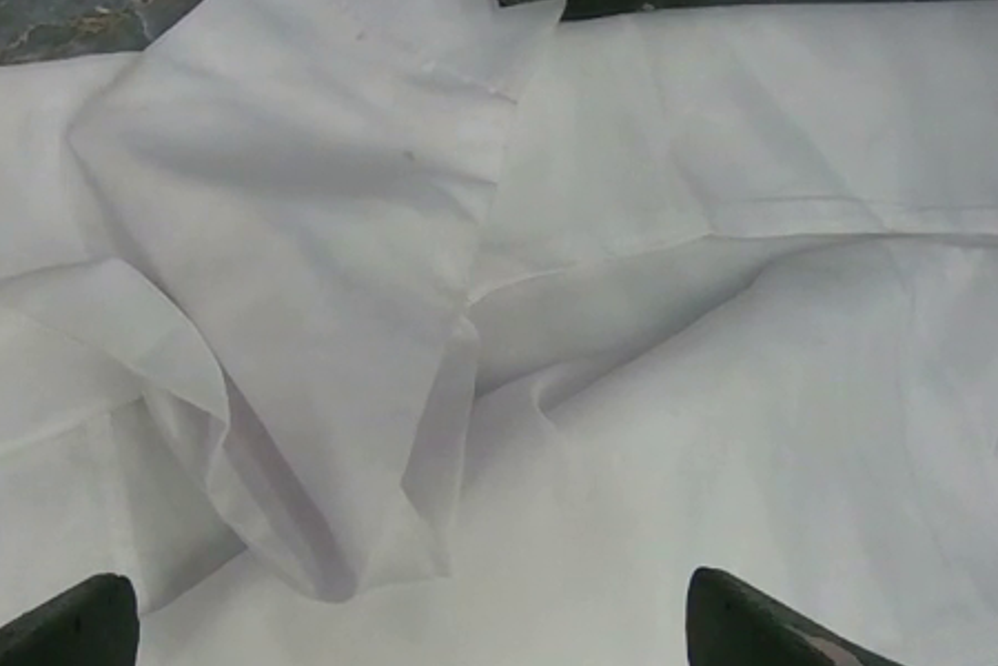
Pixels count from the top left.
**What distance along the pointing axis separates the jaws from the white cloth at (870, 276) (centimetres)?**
20.3 centimetres or so.

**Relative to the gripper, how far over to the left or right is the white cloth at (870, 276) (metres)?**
It comes to 0.173 metres right.

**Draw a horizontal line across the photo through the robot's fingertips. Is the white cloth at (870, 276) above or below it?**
The white cloth at (870, 276) appears above the robot's fingertips in the photo.

